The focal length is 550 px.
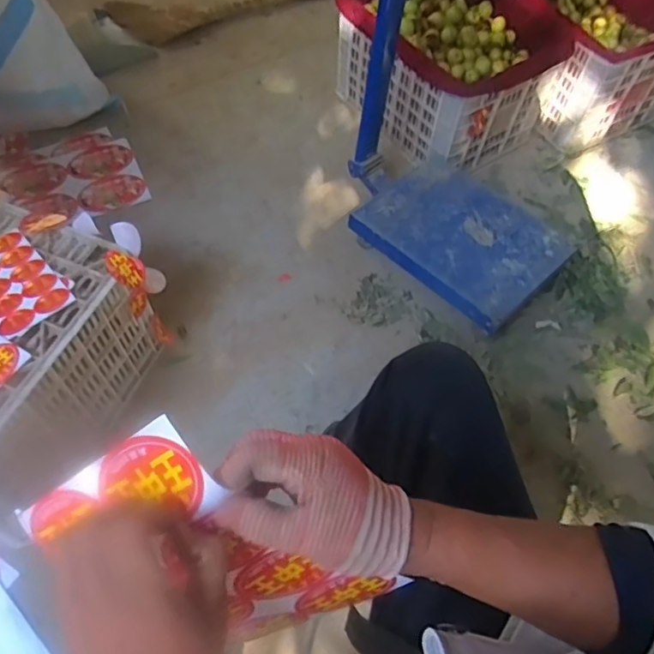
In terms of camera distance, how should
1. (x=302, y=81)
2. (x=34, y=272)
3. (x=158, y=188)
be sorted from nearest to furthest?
(x=34, y=272)
(x=158, y=188)
(x=302, y=81)

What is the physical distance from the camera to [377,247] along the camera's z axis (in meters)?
1.233

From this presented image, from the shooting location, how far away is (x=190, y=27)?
1.757 m

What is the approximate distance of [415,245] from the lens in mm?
1191

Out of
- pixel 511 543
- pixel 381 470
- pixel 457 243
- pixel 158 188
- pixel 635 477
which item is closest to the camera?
pixel 511 543

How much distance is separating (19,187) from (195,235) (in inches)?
19.03

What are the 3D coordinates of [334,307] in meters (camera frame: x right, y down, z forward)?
(0.015, -0.042, 1.206)

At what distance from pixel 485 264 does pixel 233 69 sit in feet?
3.197

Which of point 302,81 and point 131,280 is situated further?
point 302,81

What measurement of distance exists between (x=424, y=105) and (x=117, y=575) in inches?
49.96

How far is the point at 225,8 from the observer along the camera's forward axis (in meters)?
1.800

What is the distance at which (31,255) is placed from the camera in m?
0.916

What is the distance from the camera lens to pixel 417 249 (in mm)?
1184

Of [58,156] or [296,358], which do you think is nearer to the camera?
[296,358]

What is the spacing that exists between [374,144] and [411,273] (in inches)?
12.26

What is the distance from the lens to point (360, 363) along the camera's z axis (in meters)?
1.129

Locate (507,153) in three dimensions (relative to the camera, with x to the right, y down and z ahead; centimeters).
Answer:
(46.8, -45.1, 148.2)

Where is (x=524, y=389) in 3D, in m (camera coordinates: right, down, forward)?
(0.387, 0.124, 1.113)

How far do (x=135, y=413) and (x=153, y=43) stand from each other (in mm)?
1287

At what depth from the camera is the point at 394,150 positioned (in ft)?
4.901

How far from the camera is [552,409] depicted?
1.070m

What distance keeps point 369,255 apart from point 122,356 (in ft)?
1.926

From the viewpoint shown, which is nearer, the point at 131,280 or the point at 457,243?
the point at 131,280
